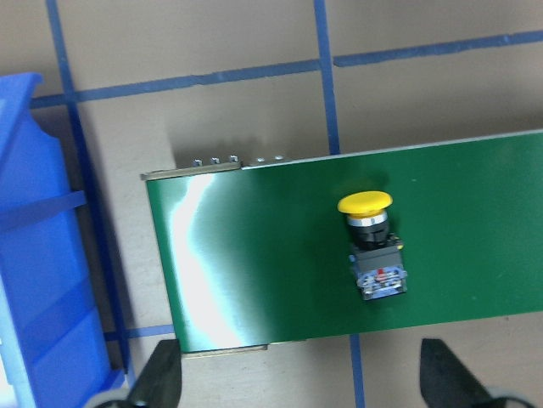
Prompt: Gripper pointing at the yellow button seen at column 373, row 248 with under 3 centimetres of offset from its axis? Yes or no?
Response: No

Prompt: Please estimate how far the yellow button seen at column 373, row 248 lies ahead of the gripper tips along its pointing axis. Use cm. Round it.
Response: 15 centimetres

